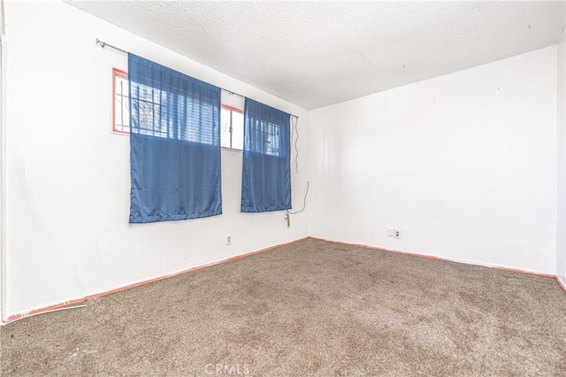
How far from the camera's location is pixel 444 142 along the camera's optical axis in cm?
288

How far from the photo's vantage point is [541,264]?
7.65 feet

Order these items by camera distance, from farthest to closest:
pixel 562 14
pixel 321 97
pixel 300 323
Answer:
1. pixel 321 97
2. pixel 562 14
3. pixel 300 323

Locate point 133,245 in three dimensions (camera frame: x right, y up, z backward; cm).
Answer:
(-136, -52, -210)

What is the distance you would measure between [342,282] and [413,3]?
7.76 feet

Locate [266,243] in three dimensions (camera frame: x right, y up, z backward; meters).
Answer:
(-0.24, -0.81, -3.39)

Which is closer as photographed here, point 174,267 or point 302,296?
point 302,296

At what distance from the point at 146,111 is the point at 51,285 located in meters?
1.55

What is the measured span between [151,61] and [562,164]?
3909 millimetres

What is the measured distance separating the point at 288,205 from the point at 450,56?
8.86 feet

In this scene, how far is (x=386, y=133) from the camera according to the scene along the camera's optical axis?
3336 millimetres

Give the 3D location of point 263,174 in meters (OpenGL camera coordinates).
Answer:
(-0.28, 0.19, -3.23)

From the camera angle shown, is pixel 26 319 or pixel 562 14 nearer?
pixel 26 319

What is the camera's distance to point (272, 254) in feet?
10.2

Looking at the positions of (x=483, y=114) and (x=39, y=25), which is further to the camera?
(x=483, y=114)

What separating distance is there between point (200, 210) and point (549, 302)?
3.10 m

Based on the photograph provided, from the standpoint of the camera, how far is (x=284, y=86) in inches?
127

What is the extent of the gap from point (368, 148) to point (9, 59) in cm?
371

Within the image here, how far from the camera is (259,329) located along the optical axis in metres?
1.42

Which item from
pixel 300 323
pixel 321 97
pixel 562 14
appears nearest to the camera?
pixel 300 323

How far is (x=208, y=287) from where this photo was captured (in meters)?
2.05

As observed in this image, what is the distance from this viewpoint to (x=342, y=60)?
8.40 ft

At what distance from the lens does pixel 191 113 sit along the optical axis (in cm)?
243
